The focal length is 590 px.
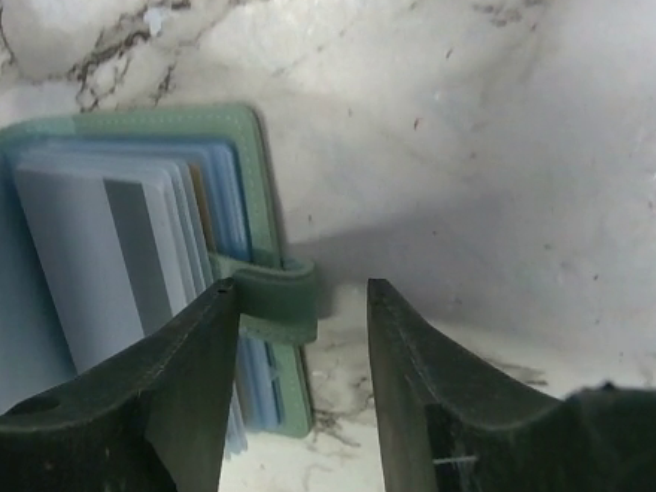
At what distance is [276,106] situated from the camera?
0.459 ft

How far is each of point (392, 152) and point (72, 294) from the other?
101 mm

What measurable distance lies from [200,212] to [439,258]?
2.40 inches

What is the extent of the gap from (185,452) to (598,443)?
0.075 meters

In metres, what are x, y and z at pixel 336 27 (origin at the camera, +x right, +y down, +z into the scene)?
(0.002, -0.048, 0.126)

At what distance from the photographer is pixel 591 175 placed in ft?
0.396

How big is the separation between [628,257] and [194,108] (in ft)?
0.355

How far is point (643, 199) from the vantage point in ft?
0.391

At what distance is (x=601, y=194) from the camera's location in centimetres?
12.2

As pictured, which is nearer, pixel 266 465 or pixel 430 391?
pixel 430 391

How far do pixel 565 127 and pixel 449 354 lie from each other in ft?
0.183

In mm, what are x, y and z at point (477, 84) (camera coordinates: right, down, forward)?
(31, -34, 121)

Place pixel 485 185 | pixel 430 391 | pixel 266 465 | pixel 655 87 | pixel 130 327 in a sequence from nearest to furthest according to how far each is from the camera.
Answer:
pixel 430 391 → pixel 655 87 → pixel 485 185 → pixel 130 327 → pixel 266 465

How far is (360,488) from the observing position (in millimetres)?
190

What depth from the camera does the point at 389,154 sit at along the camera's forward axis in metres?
0.135

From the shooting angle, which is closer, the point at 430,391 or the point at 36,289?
the point at 430,391

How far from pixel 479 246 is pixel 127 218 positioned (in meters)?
0.087

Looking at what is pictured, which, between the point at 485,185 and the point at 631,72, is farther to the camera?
the point at 485,185

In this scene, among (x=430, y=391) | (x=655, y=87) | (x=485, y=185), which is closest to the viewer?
(x=430, y=391)

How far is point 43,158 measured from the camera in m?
0.154

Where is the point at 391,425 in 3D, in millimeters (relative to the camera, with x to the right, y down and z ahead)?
(10, 29, 97)

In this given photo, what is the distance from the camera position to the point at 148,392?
8.0 cm

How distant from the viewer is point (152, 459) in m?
0.077
